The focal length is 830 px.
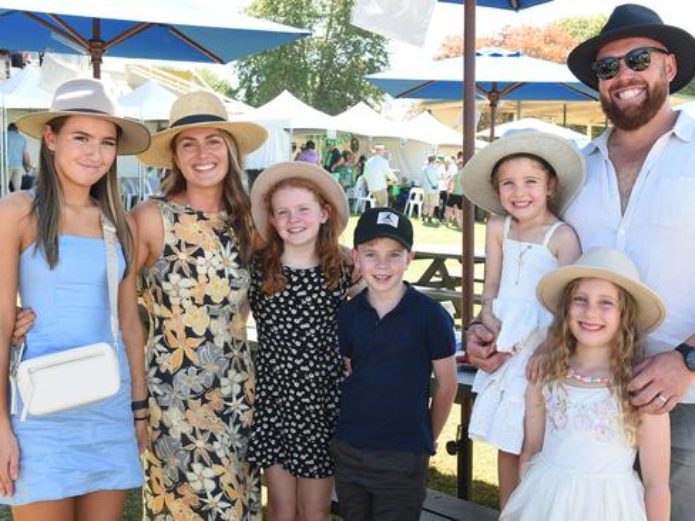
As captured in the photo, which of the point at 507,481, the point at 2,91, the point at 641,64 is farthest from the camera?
the point at 2,91

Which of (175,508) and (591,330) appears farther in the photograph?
(175,508)

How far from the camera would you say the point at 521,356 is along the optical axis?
9.65 feet

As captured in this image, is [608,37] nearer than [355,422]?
Yes

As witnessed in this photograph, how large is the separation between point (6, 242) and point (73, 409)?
22.9 inches

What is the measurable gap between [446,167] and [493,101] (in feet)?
56.7

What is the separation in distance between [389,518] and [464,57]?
2.57 m

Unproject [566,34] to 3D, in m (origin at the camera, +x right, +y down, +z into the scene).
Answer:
(15.80, -16.32, 59.71)

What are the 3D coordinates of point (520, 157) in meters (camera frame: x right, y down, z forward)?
(0.62, -0.37, 2.97)

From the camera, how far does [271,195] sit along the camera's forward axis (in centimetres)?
343

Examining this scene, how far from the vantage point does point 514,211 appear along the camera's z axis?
2.93 metres

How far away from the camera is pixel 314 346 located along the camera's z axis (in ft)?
10.8

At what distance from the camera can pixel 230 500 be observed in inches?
130

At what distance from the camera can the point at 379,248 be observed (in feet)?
10.4

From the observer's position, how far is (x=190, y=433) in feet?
10.7

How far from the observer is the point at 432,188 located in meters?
25.2

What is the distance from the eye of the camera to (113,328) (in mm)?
2920

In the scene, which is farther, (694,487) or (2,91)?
(2,91)

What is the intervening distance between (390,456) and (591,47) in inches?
63.4

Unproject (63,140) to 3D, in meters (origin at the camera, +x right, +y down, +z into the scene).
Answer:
(-0.98, -0.41, 2.92)

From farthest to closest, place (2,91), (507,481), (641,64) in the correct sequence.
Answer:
1. (2,91)
2. (507,481)
3. (641,64)

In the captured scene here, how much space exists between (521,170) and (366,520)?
145cm

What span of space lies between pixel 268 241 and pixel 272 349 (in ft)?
1.44
